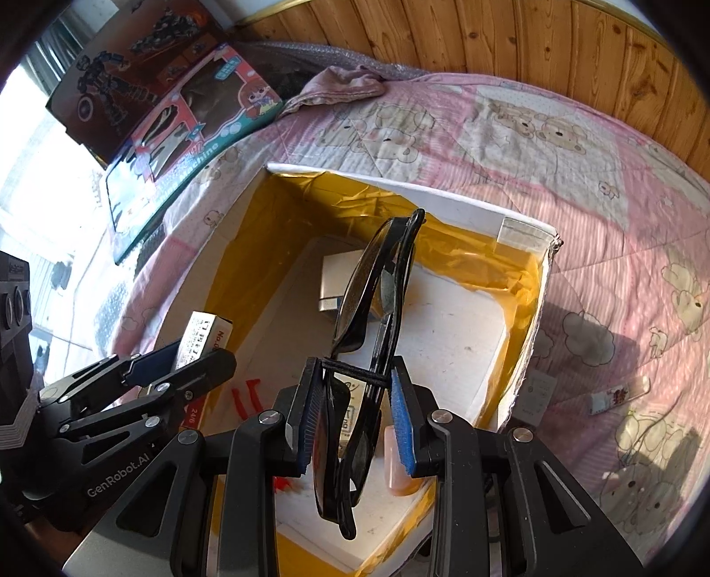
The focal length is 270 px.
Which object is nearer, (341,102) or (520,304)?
(520,304)

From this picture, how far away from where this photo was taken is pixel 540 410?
164mm

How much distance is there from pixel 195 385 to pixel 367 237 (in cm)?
18.8

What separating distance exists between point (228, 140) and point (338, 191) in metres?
0.340

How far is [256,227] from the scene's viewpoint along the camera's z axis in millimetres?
229

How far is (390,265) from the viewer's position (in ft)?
0.385

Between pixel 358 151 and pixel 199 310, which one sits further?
pixel 358 151

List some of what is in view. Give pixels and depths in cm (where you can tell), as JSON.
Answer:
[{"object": "folded black glasses", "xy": [372, 320]}, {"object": "cardboard box", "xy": [523, 231], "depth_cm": 12.6}, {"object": "pink quilt", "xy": [599, 187]}, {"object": "small tube", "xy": [617, 395]}, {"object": "white adapter", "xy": [539, 393], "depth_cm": 16.8}]

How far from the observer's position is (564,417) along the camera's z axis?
0.538 ft

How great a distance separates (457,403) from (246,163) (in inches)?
17.75

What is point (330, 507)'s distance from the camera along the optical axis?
0.093m

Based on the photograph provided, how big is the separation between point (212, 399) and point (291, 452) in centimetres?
23.6

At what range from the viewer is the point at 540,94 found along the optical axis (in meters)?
0.272

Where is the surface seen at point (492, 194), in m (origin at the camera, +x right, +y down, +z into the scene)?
(0.156, -0.111, 0.261)

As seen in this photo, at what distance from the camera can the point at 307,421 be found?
81 millimetres

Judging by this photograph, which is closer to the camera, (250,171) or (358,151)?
(358,151)

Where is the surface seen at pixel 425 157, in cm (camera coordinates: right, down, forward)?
(9.3, -17.2, 30.7)

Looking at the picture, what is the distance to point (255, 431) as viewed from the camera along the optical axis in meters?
0.071
